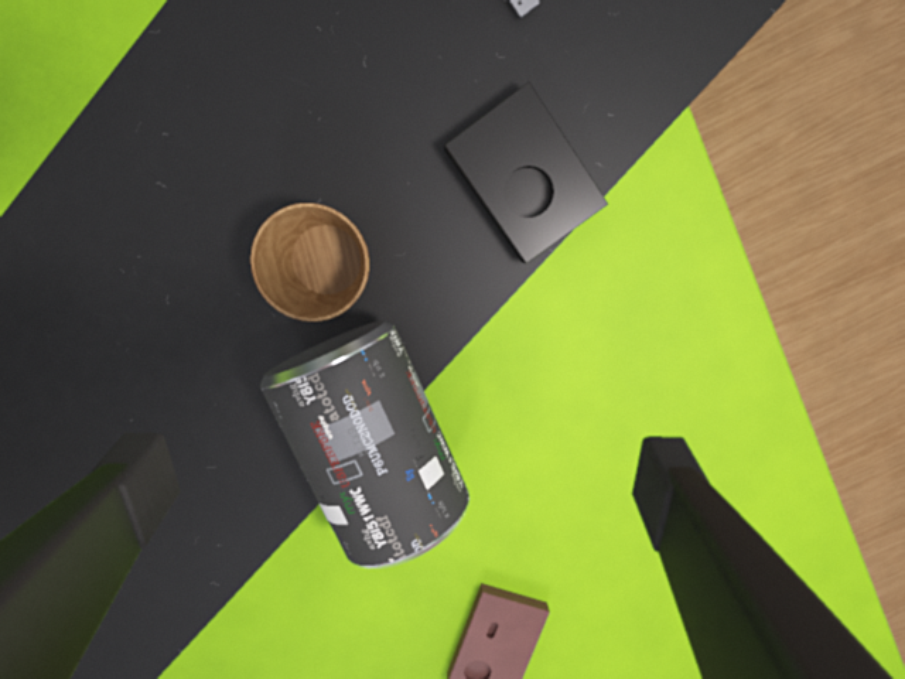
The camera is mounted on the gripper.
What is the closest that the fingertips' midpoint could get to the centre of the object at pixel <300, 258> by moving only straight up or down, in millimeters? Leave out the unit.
63
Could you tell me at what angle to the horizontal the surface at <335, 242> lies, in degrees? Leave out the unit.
0
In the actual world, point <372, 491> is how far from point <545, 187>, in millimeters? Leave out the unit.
183
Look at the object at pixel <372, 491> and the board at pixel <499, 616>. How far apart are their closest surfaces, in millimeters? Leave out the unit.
71
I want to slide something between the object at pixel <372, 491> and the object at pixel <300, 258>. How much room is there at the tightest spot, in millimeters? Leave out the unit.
13
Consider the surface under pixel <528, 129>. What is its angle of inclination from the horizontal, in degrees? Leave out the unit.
0
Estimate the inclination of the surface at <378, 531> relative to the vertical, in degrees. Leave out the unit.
81
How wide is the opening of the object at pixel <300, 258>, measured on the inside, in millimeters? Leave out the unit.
54
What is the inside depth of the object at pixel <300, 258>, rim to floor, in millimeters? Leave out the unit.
41
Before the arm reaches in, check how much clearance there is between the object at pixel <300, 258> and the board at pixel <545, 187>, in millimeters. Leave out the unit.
63
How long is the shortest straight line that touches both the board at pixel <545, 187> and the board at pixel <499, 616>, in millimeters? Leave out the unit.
204
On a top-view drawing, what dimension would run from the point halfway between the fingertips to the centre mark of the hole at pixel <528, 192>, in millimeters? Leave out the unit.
87
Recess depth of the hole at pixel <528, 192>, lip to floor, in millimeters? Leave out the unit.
9
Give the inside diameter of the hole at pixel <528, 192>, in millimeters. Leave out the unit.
27
